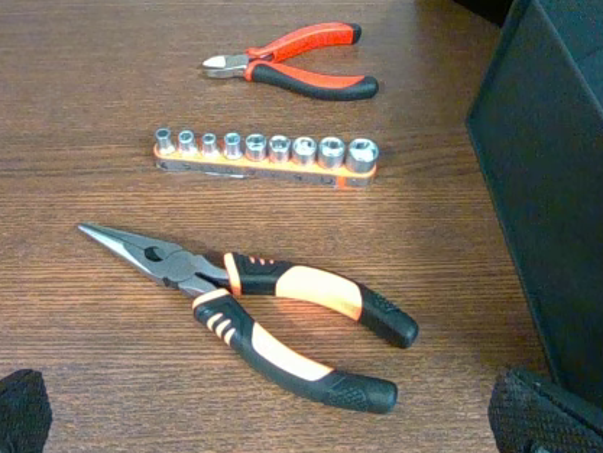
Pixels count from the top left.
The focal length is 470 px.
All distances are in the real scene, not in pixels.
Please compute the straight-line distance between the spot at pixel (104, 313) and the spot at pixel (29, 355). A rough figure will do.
Around 4 cm
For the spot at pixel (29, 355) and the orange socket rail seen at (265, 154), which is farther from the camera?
The orange socket rail seen at (265, 154)
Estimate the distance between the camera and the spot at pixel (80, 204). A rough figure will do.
Around 25 cm
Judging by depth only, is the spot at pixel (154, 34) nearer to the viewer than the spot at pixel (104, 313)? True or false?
False
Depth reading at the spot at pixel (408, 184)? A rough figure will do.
Around 26 cm
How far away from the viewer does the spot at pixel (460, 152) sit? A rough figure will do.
Around 28 cm
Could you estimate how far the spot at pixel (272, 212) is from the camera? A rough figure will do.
Around 25 cm
